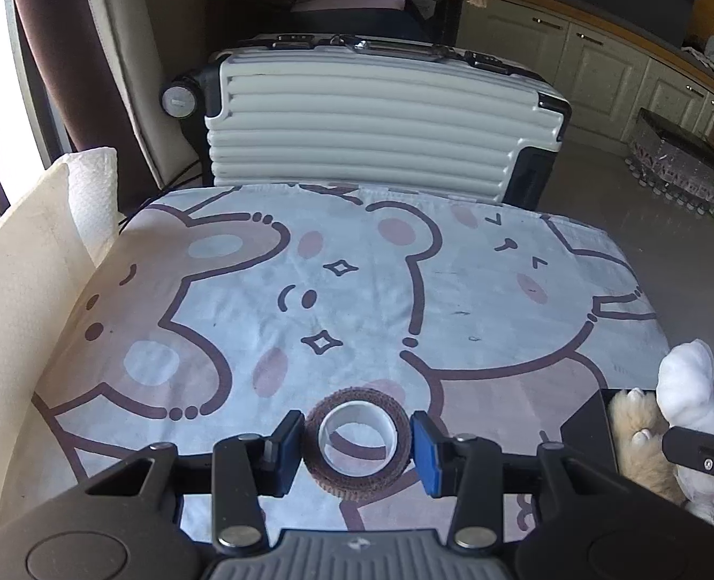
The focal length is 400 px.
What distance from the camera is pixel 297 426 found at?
5.15 inches

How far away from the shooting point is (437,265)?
441 mm

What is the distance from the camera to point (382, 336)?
0.367 meters

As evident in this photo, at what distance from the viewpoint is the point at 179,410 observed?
301 millimetres

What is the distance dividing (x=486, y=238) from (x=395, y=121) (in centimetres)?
18.3

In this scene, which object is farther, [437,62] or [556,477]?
[437,62]

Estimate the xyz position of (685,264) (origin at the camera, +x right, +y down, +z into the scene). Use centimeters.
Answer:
(84.4, -10.5, 78.3)

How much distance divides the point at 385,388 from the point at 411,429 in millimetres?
196

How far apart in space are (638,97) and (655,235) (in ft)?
1.792

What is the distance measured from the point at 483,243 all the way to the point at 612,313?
184 millimetres

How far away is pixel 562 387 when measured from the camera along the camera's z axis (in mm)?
341

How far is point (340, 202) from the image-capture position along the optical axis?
19.49 inches

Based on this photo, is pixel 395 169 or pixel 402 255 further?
pixel 395 169

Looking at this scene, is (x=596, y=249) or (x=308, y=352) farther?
(x=596, y=249)

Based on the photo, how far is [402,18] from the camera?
52.4 cm

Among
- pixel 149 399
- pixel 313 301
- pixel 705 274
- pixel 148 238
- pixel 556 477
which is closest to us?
pixel 556 477

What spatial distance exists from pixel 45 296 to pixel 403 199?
0.436 m

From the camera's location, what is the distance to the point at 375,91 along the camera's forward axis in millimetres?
429

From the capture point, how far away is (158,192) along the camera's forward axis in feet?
1.707

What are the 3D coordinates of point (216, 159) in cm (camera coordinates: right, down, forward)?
(-18.5, -17.8, 49.4)

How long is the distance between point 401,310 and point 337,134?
0.784 ft

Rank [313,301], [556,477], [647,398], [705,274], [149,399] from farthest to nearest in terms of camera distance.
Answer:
[705,274]
[313,301]
[149,399]
[647,398]
[556,477]

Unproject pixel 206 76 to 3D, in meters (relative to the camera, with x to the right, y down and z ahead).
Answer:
(-0.176, -0.259, 0.404)
